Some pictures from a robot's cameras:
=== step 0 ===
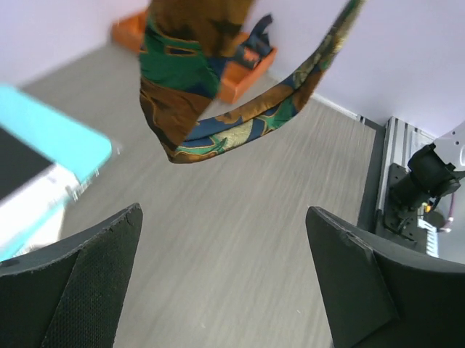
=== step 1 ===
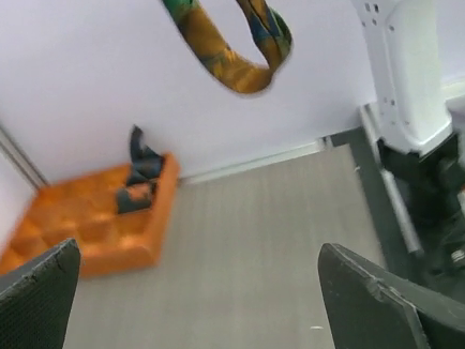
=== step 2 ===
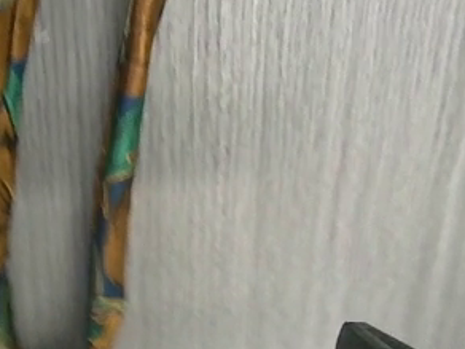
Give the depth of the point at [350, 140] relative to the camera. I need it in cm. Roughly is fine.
approx. 22 centimeters
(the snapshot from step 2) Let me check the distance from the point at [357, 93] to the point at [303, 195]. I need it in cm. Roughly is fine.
approx. 4 centimeters
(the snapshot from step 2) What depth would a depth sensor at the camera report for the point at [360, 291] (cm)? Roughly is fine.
approx. 24 centimeters
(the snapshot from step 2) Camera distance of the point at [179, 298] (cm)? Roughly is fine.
approx. 23 centimeters
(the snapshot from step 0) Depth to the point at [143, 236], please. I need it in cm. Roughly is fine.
approx. 43 centimeters
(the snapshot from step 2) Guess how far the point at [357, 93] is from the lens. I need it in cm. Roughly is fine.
approx. 22 centimeters
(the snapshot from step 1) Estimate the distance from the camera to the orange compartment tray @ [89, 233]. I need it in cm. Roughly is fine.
approx. 78 centimeters
